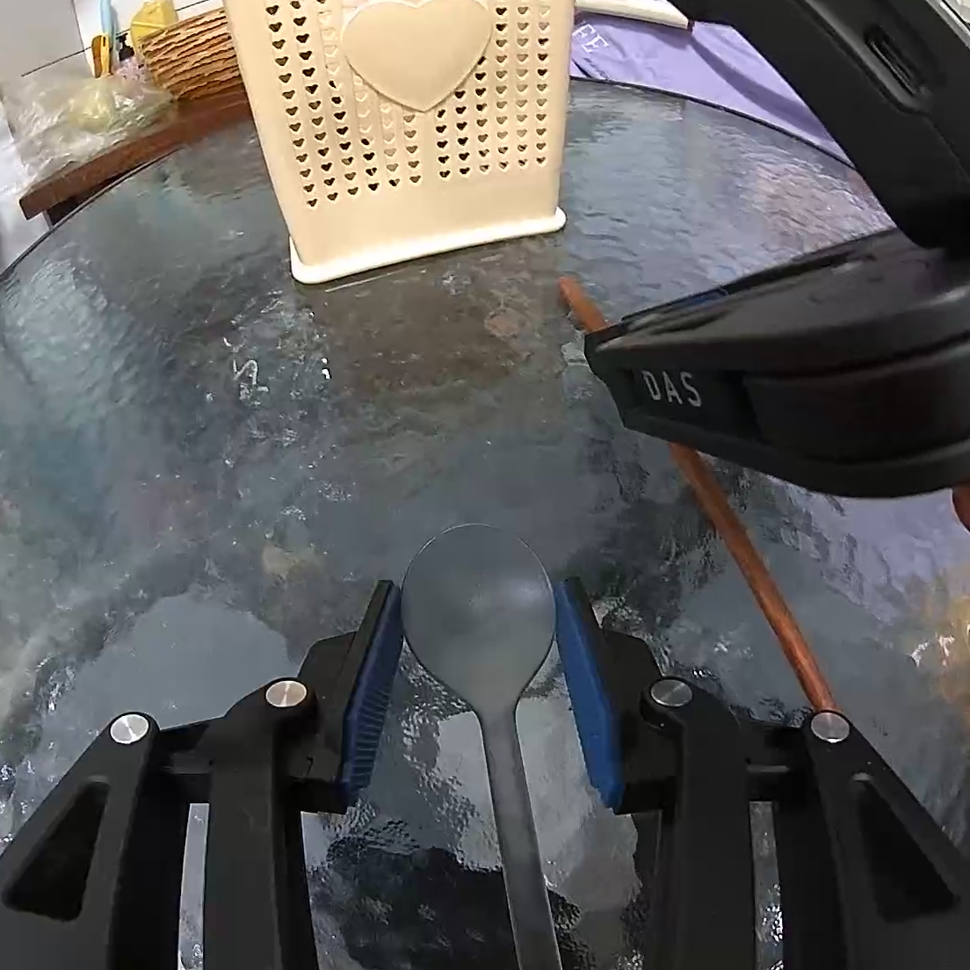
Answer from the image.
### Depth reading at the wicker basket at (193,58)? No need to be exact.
51 centimetres

